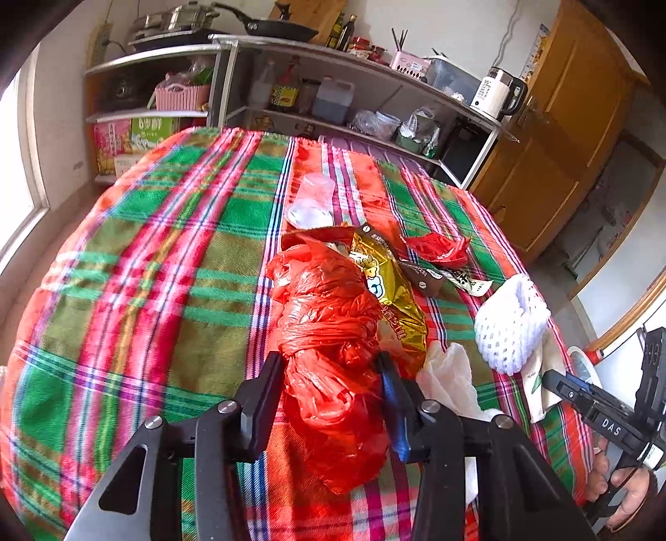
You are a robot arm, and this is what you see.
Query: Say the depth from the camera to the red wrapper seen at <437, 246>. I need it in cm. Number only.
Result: 27.3
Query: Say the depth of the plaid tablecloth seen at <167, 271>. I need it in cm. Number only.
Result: 15.1
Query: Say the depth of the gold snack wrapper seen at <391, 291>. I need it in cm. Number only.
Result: 16.6
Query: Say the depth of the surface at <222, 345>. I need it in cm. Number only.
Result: 13.5
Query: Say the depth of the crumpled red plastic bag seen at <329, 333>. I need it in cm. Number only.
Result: 9.4
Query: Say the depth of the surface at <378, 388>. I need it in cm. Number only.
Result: 8.8
